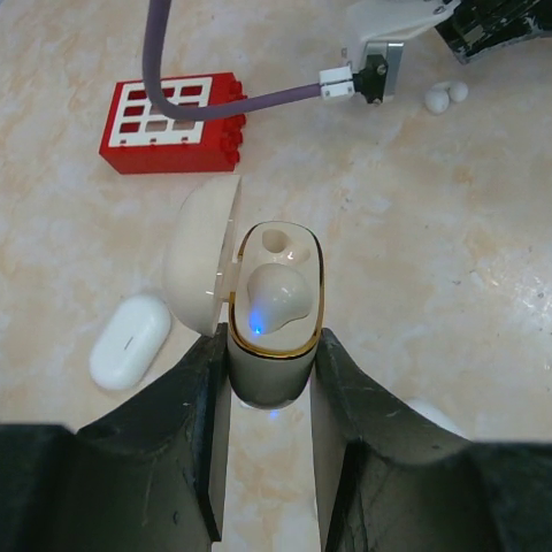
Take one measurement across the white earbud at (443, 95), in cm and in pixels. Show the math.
Actual size ≈ 3.0 cm
Endpoints: (426, 106), (465, 83)
Size in pixels = √((465 − 426)² + (106 − 83)²) = 45 px
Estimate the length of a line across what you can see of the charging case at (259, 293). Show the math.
Actual size ≈ 4.9 cm
Endpoints: (185, 200), (312, 361)
Size in pixels = √((312 − 185)² + (361 − 200)²) = 205 px
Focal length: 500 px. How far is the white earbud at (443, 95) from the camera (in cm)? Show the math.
Distance = focal length × actual size ÷ size in pixels = 500 × 3.0 ÷ 45 = 33.3 cm
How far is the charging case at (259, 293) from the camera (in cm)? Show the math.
Distance = focal length × actual size ÷ size in pixels = 500 × 4.9 ÷ 205 = 12.0 cm
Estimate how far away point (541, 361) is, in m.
0.27
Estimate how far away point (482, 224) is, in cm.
30.5
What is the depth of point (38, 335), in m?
0.36
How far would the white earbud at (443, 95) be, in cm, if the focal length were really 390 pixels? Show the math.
Distance = focal length × actual size ÷ size in pixels = 390 × 3.0 ÷ 45 = 26.0 cm
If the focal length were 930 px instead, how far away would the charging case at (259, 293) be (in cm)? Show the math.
Distance = focal length × actual size ÷ size in pixels = 930 × 4.9 ÷ 205 = 22.2 cm
